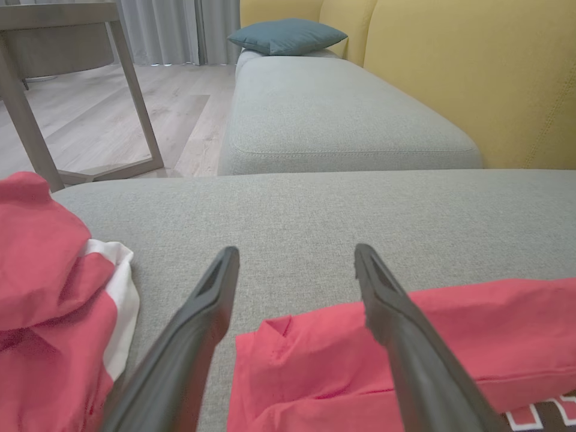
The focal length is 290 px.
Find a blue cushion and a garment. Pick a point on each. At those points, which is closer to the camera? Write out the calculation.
Blue cushion: pixel (284, 36), depth ≈ 142.9 cm
Garment: pixel (481, 336), depth ≈ 17.4 cm
Comparison: 17.4 < 142.9
Closer to the camera: garment
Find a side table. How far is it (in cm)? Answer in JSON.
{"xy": [20, 47], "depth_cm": 64.6}
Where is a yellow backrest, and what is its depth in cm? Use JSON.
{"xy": [512, 78], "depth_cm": 57.5}
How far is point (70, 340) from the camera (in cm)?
15.6
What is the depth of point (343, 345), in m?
0.161
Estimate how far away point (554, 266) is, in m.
0.247
